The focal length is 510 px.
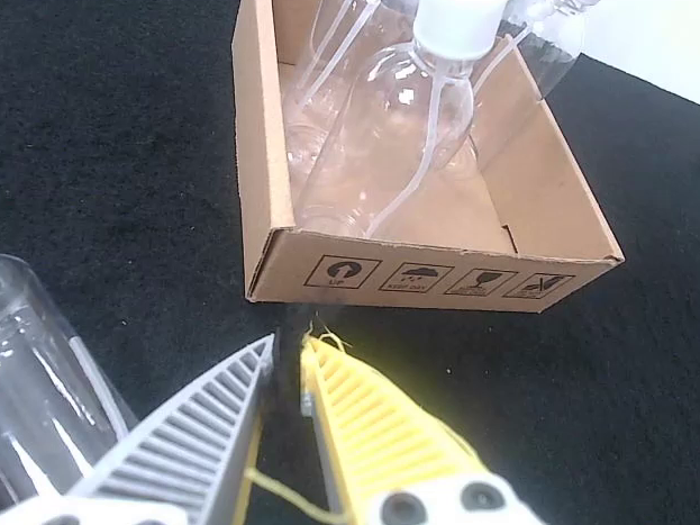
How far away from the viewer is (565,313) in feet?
0.89

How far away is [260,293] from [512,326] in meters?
0.13

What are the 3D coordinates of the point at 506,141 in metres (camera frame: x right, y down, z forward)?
(0.088, -0.069, 0.290)

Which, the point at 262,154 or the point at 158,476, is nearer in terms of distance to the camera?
the point at 158,476

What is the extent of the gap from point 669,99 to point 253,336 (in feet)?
1.46

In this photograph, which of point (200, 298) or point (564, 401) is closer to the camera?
point (200, 298)

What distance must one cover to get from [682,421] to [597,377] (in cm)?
5.2

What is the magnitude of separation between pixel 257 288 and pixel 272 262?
21 mm

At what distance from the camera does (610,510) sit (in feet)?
0.72

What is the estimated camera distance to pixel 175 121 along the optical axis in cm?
23.8

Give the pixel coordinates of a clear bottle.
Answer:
(33, 387)

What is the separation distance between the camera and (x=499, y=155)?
294 millimetres

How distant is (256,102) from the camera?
20.3cm

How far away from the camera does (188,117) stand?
24.2 centimetres

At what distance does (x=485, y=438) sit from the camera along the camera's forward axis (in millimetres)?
216

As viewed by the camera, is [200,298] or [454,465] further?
[200,298]

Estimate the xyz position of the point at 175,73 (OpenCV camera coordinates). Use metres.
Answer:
(-0.088, -0.095, 0.254)

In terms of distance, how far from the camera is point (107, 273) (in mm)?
190
